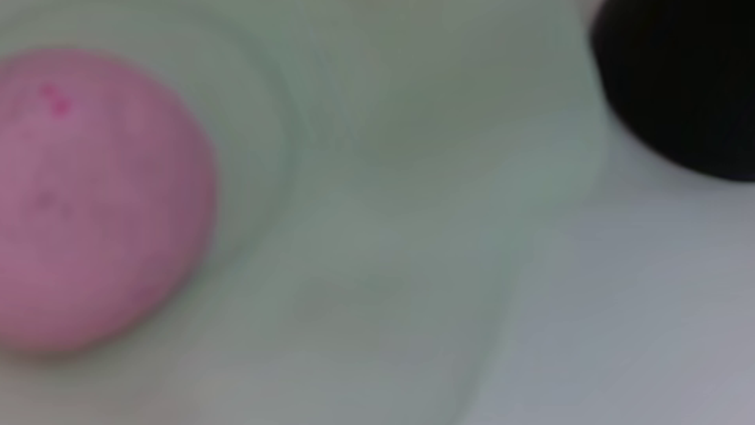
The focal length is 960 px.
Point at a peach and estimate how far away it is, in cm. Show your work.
Pixel: (57, 200)
Edge pixels: (62, 49), (62, 350)
Size in pixels = 350 - 49 = 301 px
Actual size ≈ 6.6 cm
Distance = focal length · actual size / size in pixels = 960 · 6.6 / 301 = 21.0 cm
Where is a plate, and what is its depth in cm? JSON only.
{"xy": [411, 48], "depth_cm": 26.3}
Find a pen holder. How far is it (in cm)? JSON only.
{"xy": [749, 48], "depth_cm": 23.5}
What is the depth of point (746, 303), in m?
0.259
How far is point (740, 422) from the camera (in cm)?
24.2
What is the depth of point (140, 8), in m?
0.273
